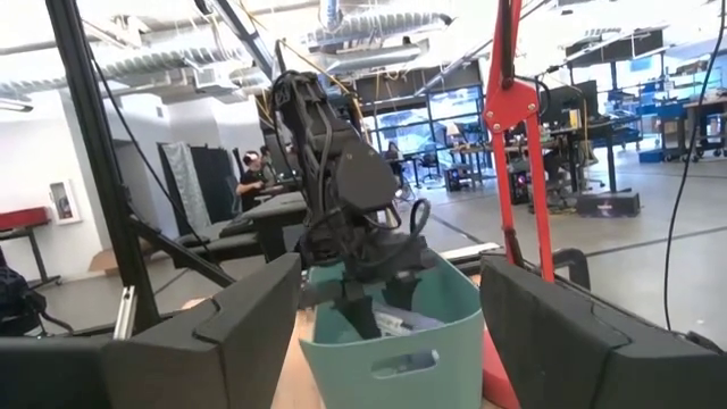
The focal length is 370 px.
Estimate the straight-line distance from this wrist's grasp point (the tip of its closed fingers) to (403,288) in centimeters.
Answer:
33.6

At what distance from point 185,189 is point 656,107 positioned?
6.682 meters

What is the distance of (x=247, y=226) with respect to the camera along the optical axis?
1274 mm

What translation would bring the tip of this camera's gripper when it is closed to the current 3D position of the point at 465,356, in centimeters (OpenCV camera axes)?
(7.9, 10.9, 20.4)

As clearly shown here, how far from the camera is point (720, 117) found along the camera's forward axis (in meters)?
4.749

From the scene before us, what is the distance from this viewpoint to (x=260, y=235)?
3.944 feet

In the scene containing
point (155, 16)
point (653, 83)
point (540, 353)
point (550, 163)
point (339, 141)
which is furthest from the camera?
point (653, 83)

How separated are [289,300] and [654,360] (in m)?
0.072

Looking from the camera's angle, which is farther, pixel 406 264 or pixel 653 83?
pixel 653 83

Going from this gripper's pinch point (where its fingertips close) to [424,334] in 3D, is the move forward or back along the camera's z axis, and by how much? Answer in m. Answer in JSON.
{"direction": "forward", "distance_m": 0.192}

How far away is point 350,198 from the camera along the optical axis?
1.198 ft

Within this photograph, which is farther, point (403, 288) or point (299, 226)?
point (299, 226)

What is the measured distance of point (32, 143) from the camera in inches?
187.89

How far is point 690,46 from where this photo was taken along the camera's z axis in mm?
5026

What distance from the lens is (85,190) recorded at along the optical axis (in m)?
4.918

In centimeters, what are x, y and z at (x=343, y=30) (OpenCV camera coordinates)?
(-19.6, -211.9, 440.6)

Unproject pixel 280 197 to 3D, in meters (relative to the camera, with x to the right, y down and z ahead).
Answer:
(-0.332, -0.040, 1.530)

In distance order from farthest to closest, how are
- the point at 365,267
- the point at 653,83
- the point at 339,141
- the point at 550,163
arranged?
the point at 653,83
the point at 550,163
the point at 339,141
the point at 365,267

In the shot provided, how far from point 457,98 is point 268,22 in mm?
3051

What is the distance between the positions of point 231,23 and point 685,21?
5862 millimetres

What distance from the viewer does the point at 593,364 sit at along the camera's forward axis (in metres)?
0.061

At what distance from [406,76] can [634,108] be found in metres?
3.279

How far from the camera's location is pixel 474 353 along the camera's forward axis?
31.9cm

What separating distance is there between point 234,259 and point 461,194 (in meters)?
5.072

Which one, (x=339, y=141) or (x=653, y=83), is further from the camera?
(x=653, y=83)

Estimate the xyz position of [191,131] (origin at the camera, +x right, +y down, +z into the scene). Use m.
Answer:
(-2.579, -1.154, 5.616)

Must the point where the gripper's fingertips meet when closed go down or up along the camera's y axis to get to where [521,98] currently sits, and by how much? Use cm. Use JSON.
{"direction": "up", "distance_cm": 12.3}
